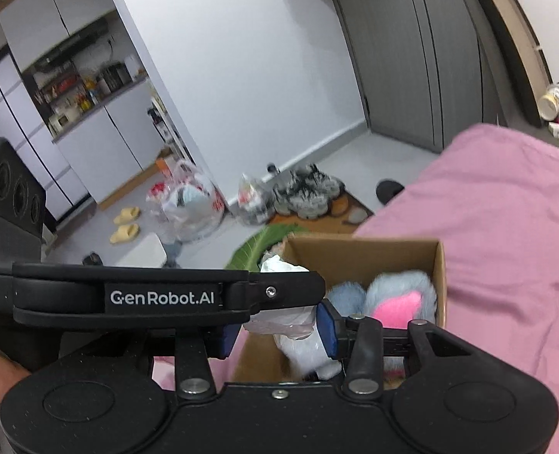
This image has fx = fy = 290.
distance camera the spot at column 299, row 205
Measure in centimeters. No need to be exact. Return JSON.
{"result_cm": 116}
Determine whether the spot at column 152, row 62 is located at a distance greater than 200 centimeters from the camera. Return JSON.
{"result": false}
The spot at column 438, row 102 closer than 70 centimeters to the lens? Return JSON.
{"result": false}
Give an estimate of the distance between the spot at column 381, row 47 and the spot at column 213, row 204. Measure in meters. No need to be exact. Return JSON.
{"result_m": 1.11}
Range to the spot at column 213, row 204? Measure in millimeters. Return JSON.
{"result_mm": 1287}
